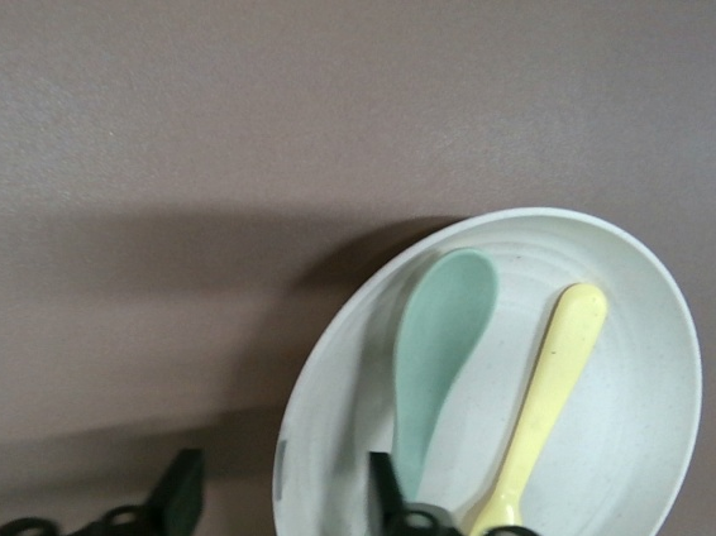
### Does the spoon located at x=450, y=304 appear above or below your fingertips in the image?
Above.

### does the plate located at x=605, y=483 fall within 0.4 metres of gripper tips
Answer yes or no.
Yes.

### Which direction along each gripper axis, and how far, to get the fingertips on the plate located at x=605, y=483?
0.156 metres to the right; 0.032 metres down; 0.077 metres forward.

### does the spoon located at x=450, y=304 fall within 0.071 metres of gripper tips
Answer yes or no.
No.

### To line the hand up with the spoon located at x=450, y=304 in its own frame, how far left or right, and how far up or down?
0.063 metres to the right; 0.062 metres up.

